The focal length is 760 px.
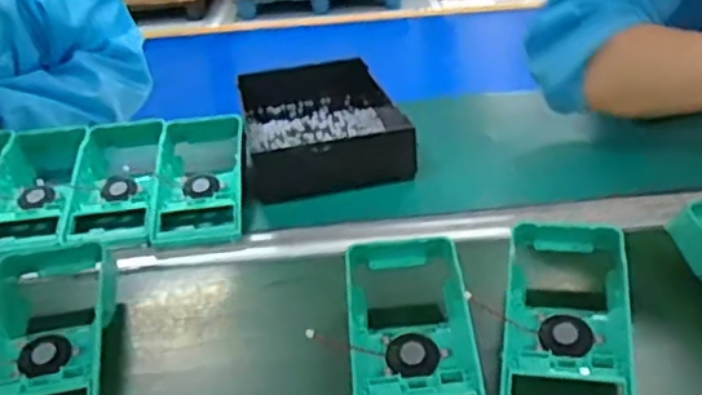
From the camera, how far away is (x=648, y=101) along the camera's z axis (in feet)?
2.312

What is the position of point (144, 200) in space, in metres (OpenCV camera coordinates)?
(-0.189, 0.003, 0.699)

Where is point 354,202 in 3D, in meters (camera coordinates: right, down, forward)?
(0.004, 0.004, 0.738)

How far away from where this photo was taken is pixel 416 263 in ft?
1.901

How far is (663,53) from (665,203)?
140 mm

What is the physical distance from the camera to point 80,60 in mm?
993

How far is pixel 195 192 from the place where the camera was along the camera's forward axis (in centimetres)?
71.0

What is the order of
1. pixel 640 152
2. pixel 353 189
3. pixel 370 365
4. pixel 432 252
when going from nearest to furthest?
pixel 370 365, pixel 432 252, pixel 353 189, pixel 640 152

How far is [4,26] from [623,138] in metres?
0.745

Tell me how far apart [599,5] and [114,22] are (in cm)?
64.8

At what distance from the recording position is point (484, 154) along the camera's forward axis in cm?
81.4

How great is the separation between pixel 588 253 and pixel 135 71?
706mm

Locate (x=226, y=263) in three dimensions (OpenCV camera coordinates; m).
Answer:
(-0.102, 0.055, 0.631)

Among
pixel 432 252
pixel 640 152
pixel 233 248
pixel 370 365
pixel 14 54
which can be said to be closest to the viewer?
pixel 370 365

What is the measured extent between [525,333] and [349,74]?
506mm

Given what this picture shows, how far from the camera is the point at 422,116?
83.6 centimetres

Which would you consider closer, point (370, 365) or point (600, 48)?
point (370, 365)

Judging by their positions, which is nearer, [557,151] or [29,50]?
[557,151]

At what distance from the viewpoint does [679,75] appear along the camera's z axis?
68.9 centimetres

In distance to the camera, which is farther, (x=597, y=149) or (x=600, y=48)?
(x=597, y=149)

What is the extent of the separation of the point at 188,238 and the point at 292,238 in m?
0.091

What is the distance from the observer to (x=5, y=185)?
0.731 meters

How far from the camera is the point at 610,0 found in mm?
699
